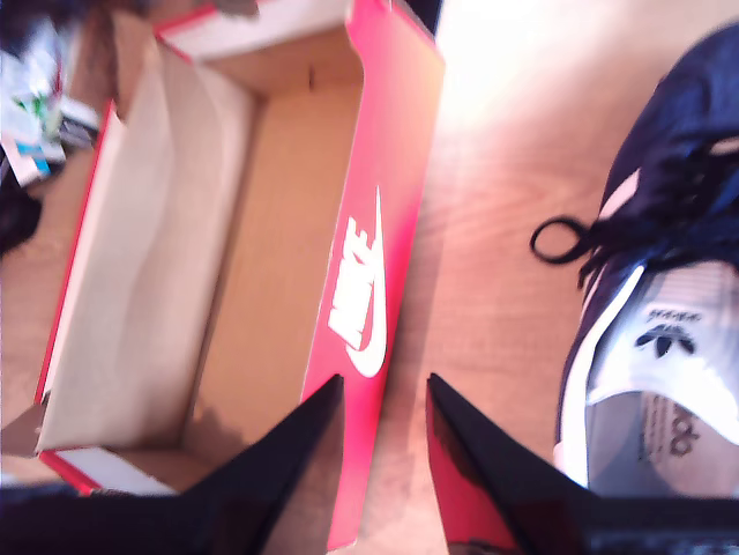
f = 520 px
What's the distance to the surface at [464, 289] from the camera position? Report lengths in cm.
Maybe 34.0 centimetres.

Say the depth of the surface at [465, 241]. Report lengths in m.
0.348 metres from the camera.

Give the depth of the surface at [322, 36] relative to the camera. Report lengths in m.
Roughly 0.388 metres from the viewpoint.

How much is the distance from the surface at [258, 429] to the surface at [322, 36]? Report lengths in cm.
My estimate is 30.0 centimetres.

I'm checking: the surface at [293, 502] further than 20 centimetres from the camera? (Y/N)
N

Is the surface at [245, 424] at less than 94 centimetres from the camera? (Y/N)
Y

